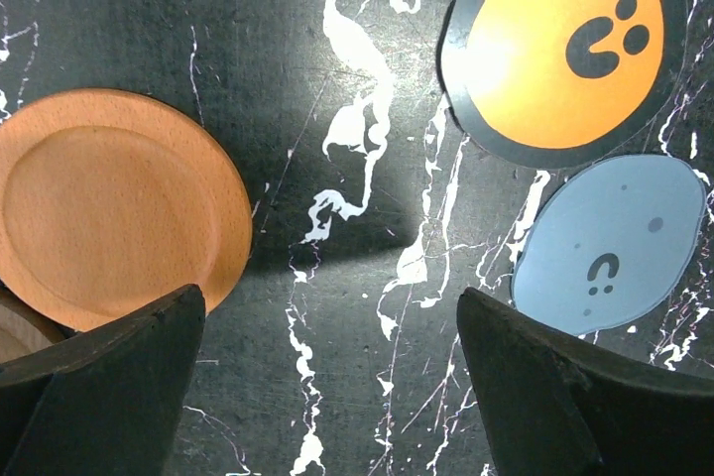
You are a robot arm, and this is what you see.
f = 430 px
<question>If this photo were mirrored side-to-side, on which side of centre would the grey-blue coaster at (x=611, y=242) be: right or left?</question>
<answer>left</answer>
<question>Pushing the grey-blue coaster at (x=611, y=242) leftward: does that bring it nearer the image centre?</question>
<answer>yes</answer>
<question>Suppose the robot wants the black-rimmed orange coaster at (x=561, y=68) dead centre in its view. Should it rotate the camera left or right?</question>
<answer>right</answer>
